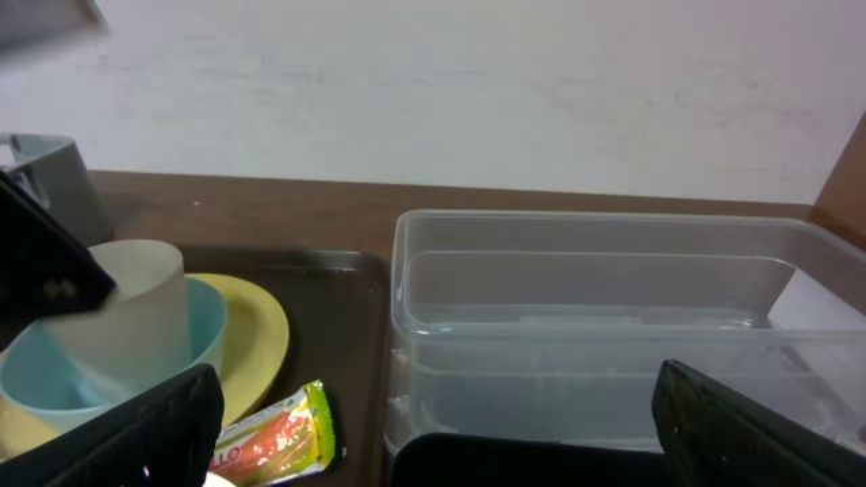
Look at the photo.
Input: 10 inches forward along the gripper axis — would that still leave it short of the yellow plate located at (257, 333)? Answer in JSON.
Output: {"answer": false}
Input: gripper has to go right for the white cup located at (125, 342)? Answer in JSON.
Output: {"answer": false}
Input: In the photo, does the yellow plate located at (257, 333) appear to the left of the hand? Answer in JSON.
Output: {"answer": true}
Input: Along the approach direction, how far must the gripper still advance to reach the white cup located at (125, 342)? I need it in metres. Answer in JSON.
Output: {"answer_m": 0.125}
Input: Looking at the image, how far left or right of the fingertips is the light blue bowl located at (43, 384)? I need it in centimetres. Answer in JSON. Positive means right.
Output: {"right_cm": -22.4}
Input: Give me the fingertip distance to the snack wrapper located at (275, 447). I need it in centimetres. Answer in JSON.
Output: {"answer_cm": 19.2}
